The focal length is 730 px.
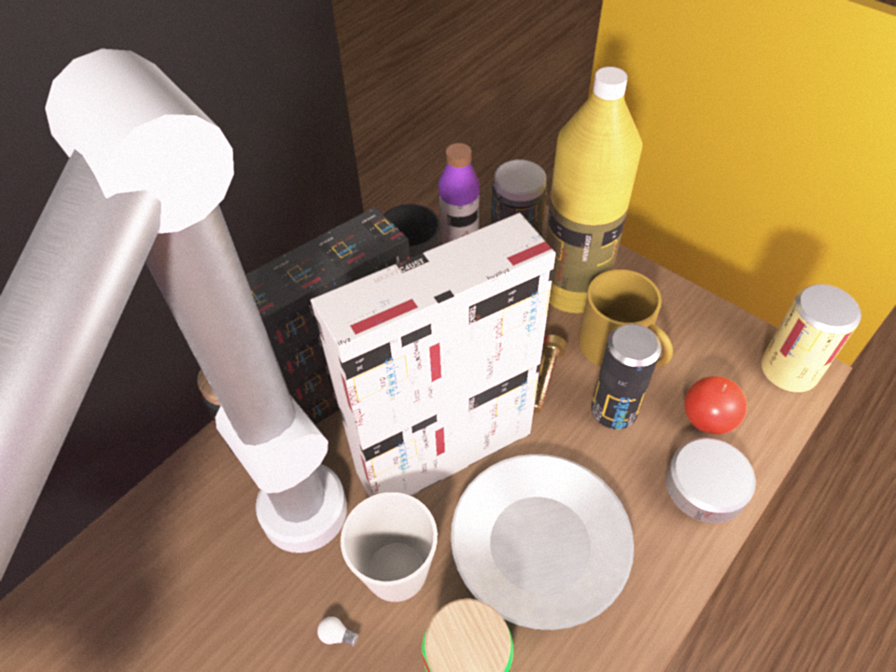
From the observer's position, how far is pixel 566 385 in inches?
34.10

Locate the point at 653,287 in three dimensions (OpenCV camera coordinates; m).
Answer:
(0.236, -0.055, 0.841)

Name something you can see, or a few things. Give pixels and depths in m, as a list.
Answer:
- can (709, 480): 0.751 m
- bulb (335, 632): 0.682 m

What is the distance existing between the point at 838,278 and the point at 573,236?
0.54 metres

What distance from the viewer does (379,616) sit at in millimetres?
710

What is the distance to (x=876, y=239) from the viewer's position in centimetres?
103.6

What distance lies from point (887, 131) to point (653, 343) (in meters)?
0.48

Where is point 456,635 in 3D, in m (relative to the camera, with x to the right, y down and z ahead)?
(0.007, 0.245, 0.602)

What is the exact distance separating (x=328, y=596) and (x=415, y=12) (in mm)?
2294

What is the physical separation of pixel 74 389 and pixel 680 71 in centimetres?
98.0

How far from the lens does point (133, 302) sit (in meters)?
1.10

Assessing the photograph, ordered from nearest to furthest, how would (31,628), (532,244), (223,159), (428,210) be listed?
(223,159) < (532,244) < (31,628) < (428,210)

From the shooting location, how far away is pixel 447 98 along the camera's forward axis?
2.25m

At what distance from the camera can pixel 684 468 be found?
76.0 cm

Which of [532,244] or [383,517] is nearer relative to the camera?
[532,244]

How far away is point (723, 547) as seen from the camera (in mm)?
745

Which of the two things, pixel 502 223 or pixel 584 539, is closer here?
pixel 502 223

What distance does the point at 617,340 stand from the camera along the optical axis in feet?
2.42
